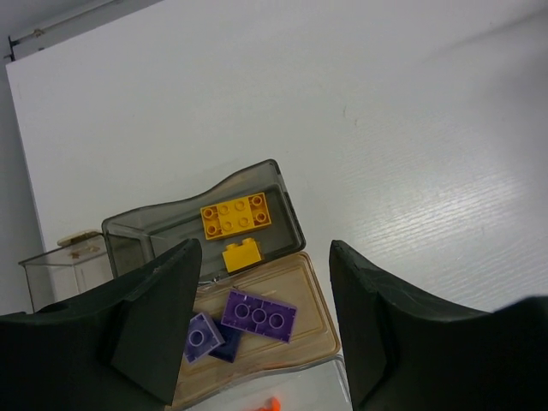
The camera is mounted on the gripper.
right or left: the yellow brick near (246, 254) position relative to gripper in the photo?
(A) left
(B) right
A
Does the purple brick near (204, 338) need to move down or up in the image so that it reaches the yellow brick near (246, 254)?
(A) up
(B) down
A
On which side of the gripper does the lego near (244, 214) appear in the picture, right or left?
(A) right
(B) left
B
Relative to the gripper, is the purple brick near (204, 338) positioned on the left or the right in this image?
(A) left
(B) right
A
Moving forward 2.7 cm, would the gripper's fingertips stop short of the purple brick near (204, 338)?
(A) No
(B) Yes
A
